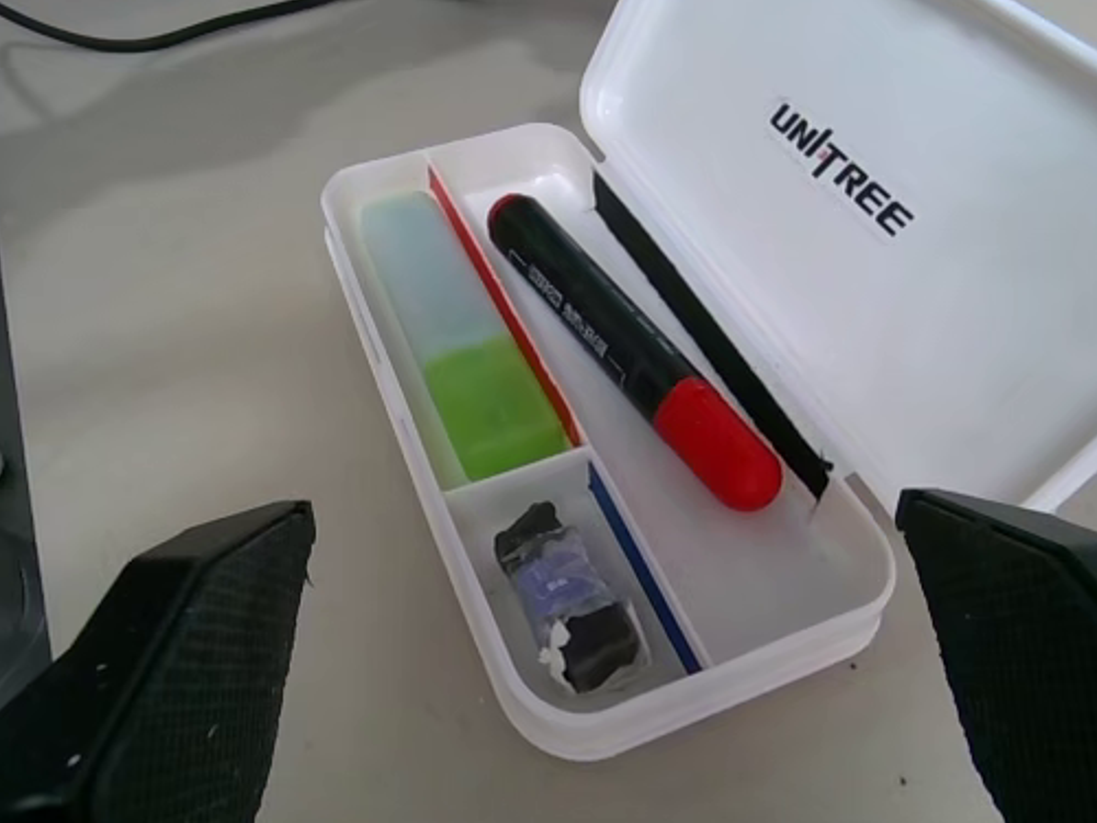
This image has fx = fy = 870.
Width across the red marker, please. Use centimeters. ~1.7 cm
